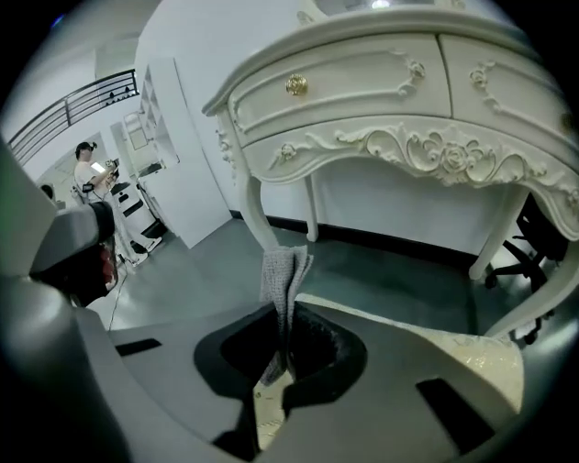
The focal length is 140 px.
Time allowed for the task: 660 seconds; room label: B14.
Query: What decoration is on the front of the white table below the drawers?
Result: It has a raised carving of a flower with curling leaves.
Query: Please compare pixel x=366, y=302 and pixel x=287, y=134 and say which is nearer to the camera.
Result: Pixel x=287, y=134
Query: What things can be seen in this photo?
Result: Ornate table, grey cloth, gripper, person, railing, shelves, black chair
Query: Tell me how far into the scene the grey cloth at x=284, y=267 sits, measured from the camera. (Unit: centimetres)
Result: 10.5 centimeters
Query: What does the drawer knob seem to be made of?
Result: It seems to be made of gold-coloured metal.
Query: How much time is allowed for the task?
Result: The time allowed for the task is 660 seconds.
